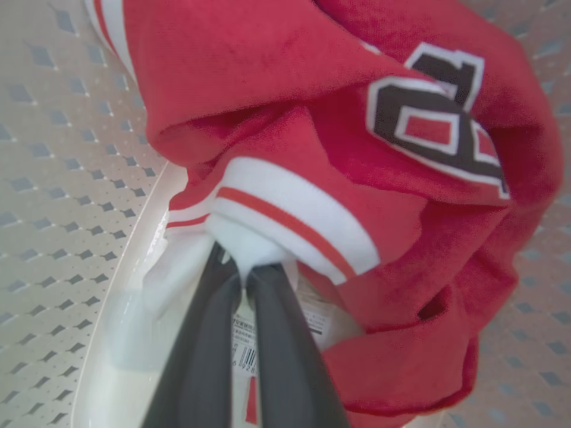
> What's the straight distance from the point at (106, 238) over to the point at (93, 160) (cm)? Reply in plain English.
They're about 5.0cm apart.
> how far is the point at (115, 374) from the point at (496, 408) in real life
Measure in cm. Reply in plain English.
Somewhere around 19.6cm.
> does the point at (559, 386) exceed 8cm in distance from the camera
yes
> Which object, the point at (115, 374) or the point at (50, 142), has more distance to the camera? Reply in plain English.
the point at (115, 374)
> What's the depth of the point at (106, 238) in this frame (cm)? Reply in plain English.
It's roughly 15.0cm from the lens.
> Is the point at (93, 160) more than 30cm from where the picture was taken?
no
